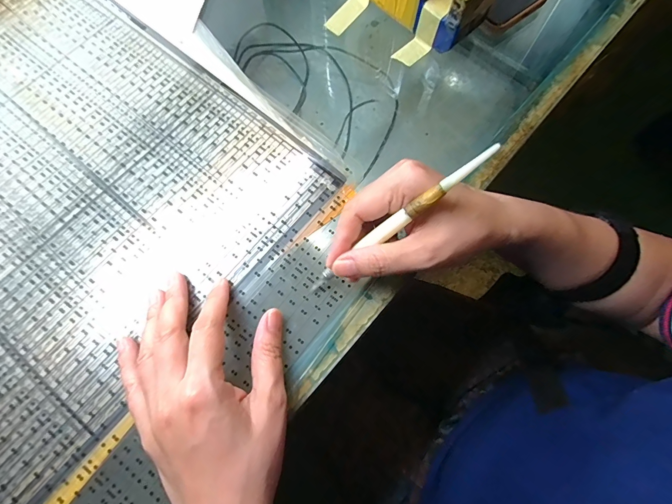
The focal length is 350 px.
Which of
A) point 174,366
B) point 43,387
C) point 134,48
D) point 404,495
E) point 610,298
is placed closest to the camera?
point 174,366

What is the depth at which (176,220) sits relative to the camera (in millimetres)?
266

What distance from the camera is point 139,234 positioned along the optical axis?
0.263 m

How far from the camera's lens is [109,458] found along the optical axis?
22.3 cm

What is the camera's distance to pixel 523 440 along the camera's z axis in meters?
0.362

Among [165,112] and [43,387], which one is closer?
[43,387]

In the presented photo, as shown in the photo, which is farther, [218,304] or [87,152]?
[87,152]

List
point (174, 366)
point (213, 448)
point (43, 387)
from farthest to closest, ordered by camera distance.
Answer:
point (43, 387)
point (174, 366)
point (213, 448)

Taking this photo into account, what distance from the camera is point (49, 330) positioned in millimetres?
244

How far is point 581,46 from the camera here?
1.053ft

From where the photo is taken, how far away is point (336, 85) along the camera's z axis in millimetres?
529

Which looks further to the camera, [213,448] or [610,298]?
[610,298]

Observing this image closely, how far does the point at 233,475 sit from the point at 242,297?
11.0cm

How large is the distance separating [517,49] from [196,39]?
1.724 ft

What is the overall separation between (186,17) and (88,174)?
0.178 meters

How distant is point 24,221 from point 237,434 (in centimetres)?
23.8

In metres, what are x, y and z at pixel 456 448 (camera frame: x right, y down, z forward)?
(0.132, 0.215, 0.378)

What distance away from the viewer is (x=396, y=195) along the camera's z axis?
0.212 meters

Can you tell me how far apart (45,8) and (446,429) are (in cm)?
60.4

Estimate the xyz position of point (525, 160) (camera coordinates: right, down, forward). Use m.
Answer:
(0.847, -0.410, 1.549)

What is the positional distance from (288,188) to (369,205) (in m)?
0.084

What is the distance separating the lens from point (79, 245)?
26.2 centimetres

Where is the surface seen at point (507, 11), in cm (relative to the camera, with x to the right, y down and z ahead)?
(25.8, -36.1, 52.0)
